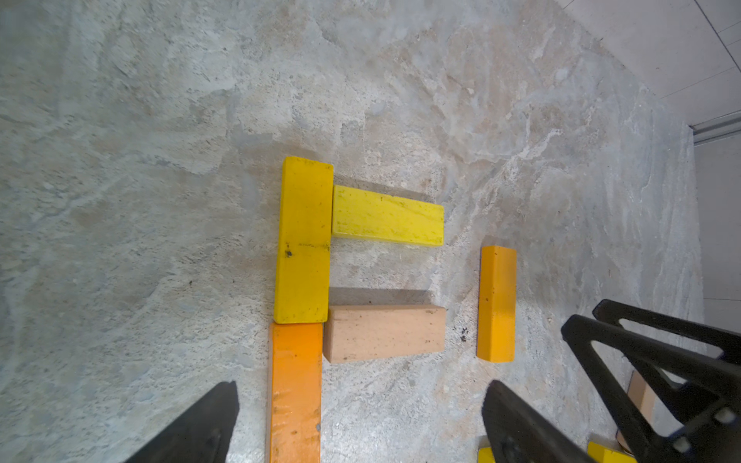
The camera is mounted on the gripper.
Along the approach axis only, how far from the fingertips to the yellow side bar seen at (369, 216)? 3.7 inches.
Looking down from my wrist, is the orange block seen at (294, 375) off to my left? Yes.
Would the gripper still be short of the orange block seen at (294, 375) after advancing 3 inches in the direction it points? No.
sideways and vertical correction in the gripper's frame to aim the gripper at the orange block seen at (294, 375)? 1.4 inches to the left; 1.5 inches down.
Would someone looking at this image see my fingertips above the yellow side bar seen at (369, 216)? No.
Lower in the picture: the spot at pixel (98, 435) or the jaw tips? The spot at pixel (98, 435).
